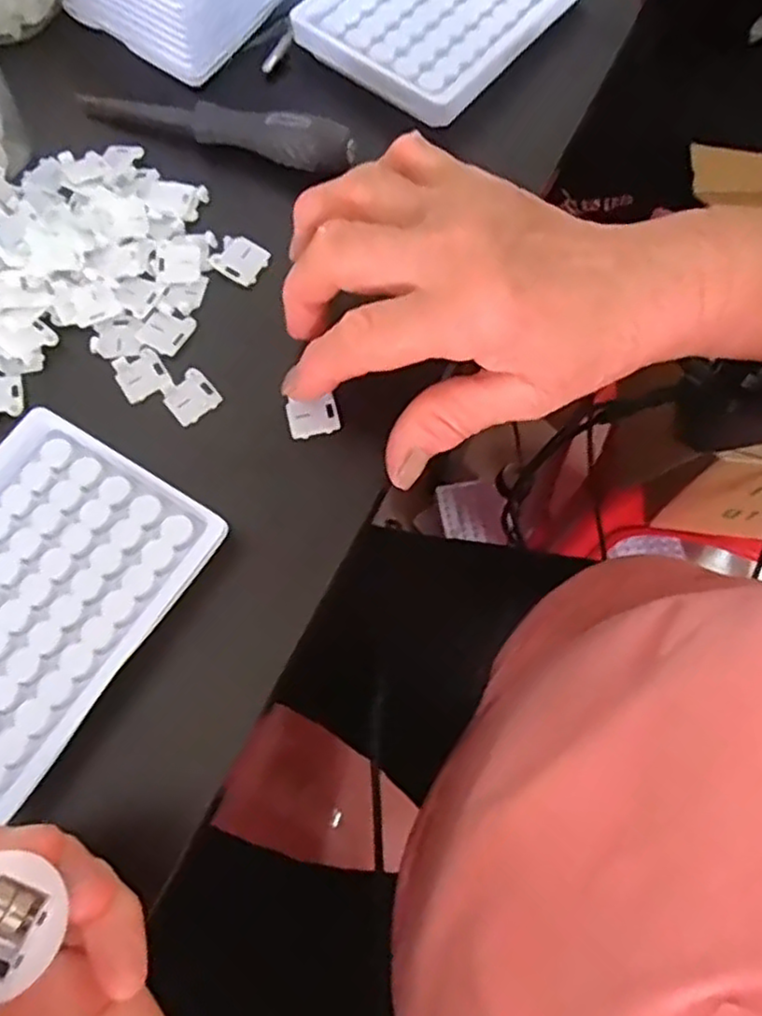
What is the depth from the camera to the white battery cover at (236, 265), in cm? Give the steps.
Edges: (222, 239), (267, 267)
Real size across the view ≈ 2.4 cm
Size in the image = √((267 − 222)² + (267 − 239)²) = 53 px
Focal length ≈ 700 px
Depth = focal length × real size / size in the image = 700 × 2.4 / 53 = 31.7 cm
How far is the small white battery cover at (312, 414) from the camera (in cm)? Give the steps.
Edges: (287, 421), (337, 410)
Real size across the view ≈ 2.1 cm
Size in the image = √((337 − 287)² + (421 − 410)²) = 51 px
Depth = focal length × real size / size in the image = 700 × 2.1 / 51 = 28.8 cm
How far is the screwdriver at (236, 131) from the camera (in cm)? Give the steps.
Edges: (78, 96), (352, 164)
Real size across the view ≈ 13.4 cm
Size in the image = √((352 − 78)² + (164 − 96)²) = 282 px
Depth = focal length × real size / size in the image = 700 × 13.4 / 282 = 33.3 cm
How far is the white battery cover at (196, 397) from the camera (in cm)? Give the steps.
Edges: (173, 416), (210, 381)
Real size across the view ≈ 2.1 cm
Size in the image = √((210 − 173)² + (416 − 381)²) = 51 px
Depth = focal length × real size / size in the image = 700 × 2.1 / 51 = 28.8 cm
